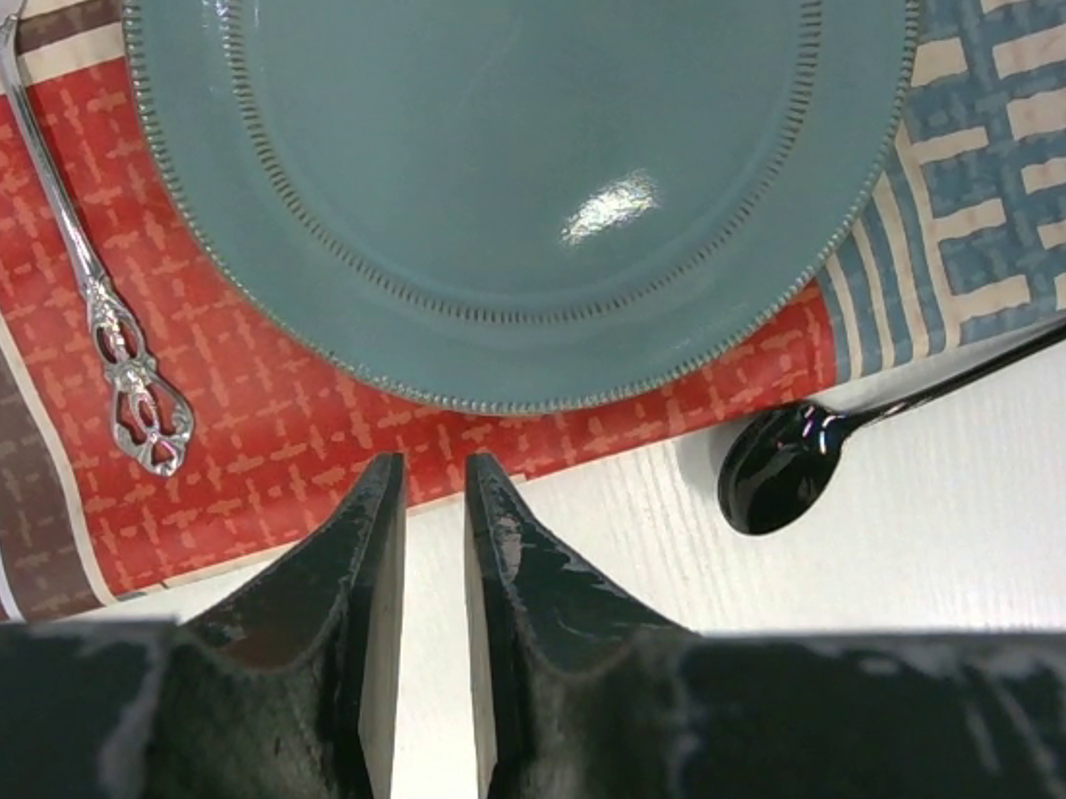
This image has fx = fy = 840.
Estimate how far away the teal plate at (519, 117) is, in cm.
24.0
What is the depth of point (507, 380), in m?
0.253
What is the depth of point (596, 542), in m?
0.287
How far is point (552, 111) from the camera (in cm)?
24.7
